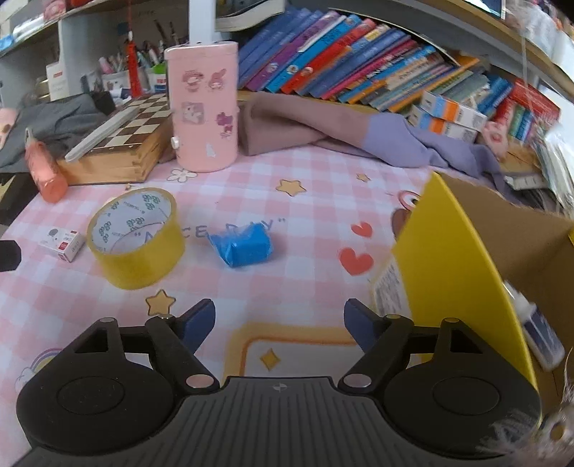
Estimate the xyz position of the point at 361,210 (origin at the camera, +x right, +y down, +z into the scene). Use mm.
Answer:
(93, -33, 291)

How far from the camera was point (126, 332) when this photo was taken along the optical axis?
0.075 m

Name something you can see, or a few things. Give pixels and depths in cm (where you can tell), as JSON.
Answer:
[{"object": "pink checked bench", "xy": [305, 200], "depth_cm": 29.4}, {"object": "small white dropper bottle", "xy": [538, 332]}]

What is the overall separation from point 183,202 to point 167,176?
0.200 feet

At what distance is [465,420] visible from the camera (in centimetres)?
3.6

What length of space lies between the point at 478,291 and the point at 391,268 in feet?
0.331

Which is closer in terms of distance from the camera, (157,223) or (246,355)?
(246,355)

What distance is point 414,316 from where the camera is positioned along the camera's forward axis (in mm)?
137

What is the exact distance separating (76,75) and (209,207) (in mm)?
610

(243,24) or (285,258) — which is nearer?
(285,258)

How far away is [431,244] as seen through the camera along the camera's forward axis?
127 mm

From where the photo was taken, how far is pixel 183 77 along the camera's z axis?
0.232m

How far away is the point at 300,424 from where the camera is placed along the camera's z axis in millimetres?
43

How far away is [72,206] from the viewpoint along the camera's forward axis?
0.259 m

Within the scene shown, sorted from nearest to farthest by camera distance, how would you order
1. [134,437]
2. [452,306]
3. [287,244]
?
[134,437] → [452,306] → [287,244]

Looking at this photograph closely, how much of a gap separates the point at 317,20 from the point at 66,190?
1.608 feet

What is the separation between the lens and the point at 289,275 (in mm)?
221

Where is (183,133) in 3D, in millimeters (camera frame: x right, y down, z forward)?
(-110, -123, 282)
